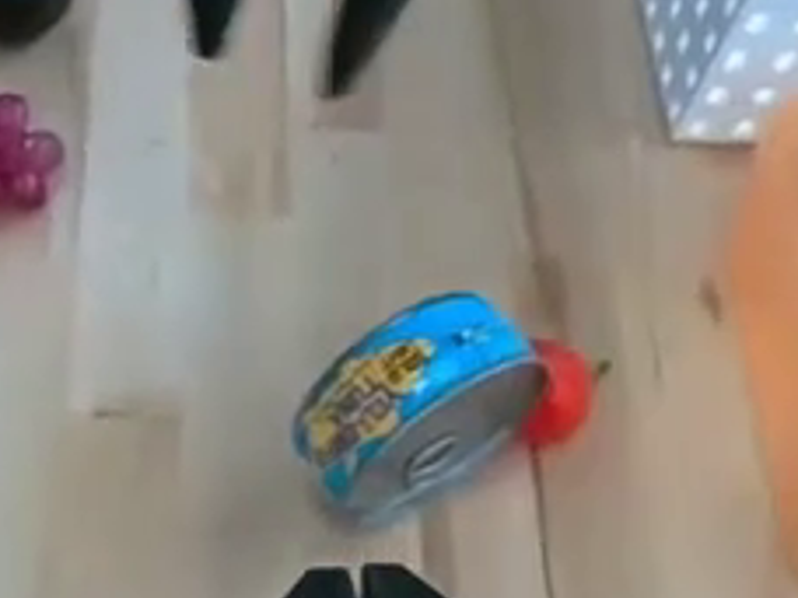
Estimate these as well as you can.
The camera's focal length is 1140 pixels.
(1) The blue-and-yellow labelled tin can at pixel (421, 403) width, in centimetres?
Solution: A grasp on the blue-and-yellow labelled tin can at pixel (421, 403) requires a jaw opening of about 7.9 centimetres.
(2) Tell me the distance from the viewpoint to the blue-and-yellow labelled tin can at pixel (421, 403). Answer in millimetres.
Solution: The blue-and-yellow labelled tin can at pixel (421, 403) sits 346 millimetres from the camera.
